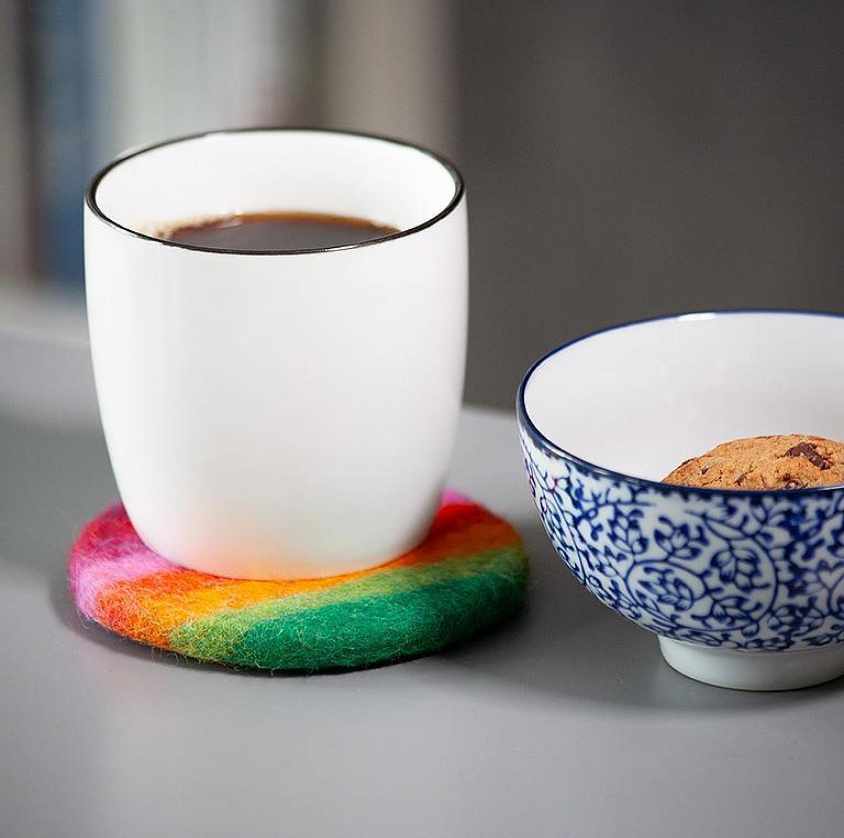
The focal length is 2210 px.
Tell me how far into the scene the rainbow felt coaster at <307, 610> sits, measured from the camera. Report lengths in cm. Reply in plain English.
The z-distance from the camera to the rainbow felt coaster at <307, 610> is 47.2 cm.

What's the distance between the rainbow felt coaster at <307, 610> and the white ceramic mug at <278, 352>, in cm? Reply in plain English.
The actual distance between the rainbow felt coaster at <307, 610> and the white ceramic mug at <278, 352> is close to 5.6 cm.

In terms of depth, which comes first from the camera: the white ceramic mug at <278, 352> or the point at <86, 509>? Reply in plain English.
The white ceramic mug at <278, 352> and the point at <86, 509> differ in depth, and the closer of them is the white ceramic mug at <278, 352>.

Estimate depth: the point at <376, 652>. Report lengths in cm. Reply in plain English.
Measured from the camera, the point at <376, 652> is 47.0 cm away.

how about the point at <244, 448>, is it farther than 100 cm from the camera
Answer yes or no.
No.

